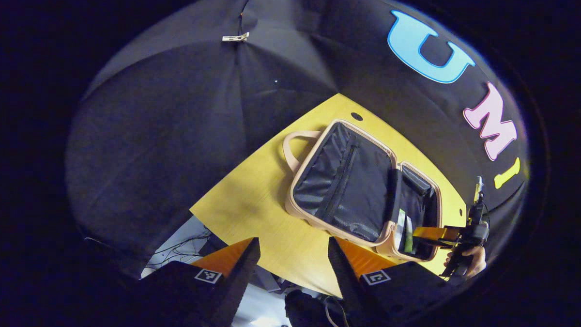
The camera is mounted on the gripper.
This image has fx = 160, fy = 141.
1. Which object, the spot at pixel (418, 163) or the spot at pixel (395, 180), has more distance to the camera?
The spot at pixel (418, 163).
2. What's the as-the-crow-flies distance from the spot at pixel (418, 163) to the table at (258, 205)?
Roughly 64.3 centimeters.
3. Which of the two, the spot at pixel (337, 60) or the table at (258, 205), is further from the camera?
The spot at pixel (337, 60).
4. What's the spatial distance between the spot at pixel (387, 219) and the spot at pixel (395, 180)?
Roughly 12.5 centimeters.
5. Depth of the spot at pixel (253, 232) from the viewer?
Roughly 27.4 centimeters.
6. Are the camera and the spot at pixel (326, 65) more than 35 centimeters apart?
Yep.
